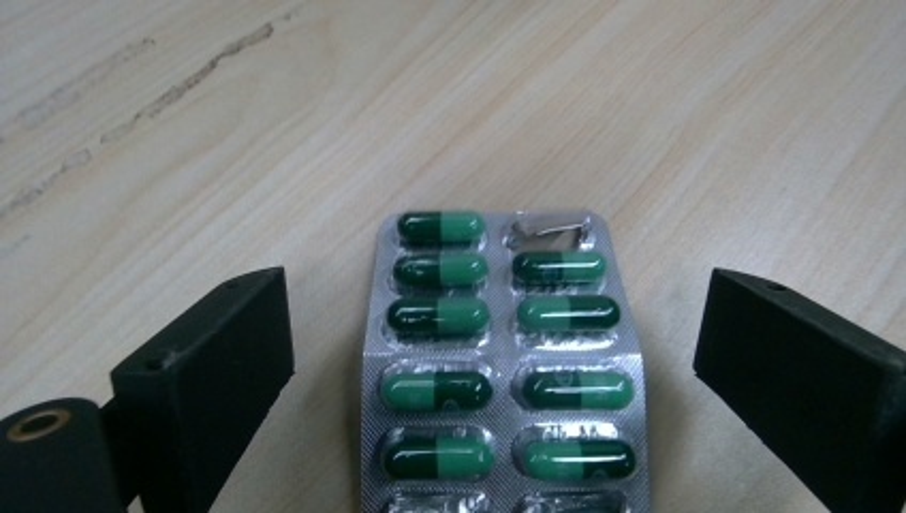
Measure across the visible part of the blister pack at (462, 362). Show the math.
True span ≈ 5.7 cm
Edges: (364, 362), (639, 362)
Span in the image = 639 − 364 = 275 px
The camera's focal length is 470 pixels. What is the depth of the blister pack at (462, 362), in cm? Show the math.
Depth = focal length × true span / span in the image = 470 × 5.7 / 275 = 9.7 cm
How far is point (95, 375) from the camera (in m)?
0.107
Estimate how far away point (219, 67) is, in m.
0.141
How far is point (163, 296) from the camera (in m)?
0.114
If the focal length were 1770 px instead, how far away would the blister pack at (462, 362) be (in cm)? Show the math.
Depth = focal length × true span / span in the image = 1770 × 5.7 / 275 = 36.7 cm
